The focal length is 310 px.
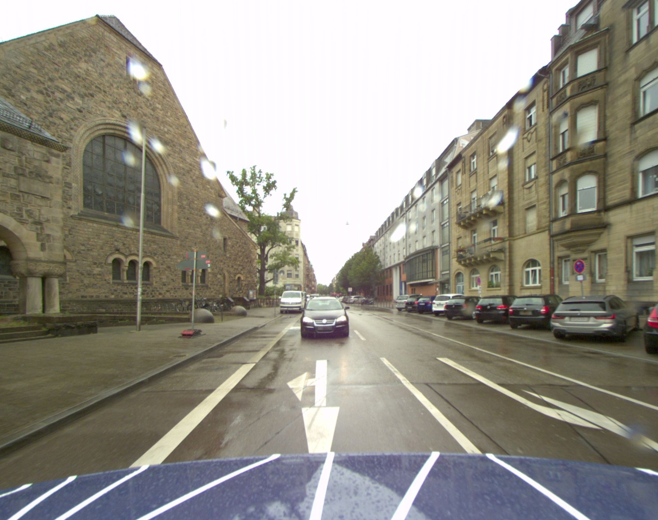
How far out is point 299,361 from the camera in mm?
7471

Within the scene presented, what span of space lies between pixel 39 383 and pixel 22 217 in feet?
25.7

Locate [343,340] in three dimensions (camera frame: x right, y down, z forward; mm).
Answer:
(517, 2829, 10603)

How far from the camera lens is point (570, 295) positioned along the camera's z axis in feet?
58.0

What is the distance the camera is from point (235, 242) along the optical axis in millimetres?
32187

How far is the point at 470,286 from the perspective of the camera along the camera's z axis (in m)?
29.4

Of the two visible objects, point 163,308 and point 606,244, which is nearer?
point 606,244

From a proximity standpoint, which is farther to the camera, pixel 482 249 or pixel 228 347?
pixel 482 249

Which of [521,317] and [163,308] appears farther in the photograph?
[163,308]

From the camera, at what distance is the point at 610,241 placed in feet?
50.9

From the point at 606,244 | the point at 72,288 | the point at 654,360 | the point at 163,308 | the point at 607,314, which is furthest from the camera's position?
the point at 163,308

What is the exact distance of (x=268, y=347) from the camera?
980 cm

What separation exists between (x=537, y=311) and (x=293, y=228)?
61036 millimetres

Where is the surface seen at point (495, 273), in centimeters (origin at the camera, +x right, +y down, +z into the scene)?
(1445, 128, 2668)

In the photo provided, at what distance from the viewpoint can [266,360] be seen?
7699mm

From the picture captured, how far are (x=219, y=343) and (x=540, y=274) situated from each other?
69.1 feet

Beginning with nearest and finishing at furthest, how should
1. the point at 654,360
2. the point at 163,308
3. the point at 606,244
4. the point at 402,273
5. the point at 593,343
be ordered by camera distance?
the point at 654,360, the point at 593,343, the point at 606,244, the point at 163,308, the point at 402,273

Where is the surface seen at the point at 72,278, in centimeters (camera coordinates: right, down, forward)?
(-1446, 109, 1762)

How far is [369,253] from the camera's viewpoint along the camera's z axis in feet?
239

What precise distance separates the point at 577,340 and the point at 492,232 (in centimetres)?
1731

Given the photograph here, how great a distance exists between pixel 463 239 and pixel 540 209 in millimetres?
11199

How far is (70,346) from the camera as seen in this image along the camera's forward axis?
883 centimetres

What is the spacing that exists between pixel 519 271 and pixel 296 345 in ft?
64.8
